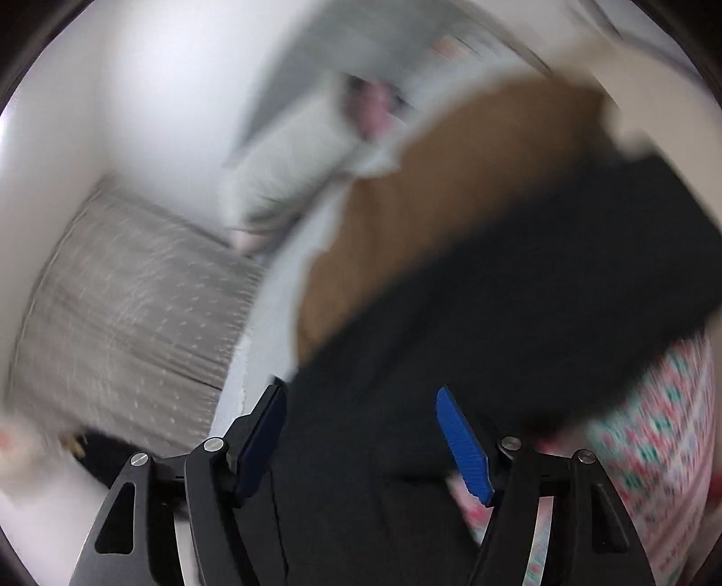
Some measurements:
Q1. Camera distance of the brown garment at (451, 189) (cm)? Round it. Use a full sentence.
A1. The distance from the camera to the brown garment at (451, 189) is 24 cm.

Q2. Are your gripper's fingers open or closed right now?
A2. Open

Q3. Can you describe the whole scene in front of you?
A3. A tilted, blurry view shows a brown cloth item and a large black one lying across a pale surface, with a pink, teal and white patterned fabric at the lower right. Farther back there is a whitish cushion-like bundle, a grey panel and a shiny grey quilted-looking surface against white walls. My two gripper fingers with blue pads are at the bottom of the view.

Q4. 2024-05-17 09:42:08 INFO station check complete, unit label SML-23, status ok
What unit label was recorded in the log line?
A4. SML-23

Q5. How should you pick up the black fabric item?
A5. Pinch a fold or edge, then lift slowly

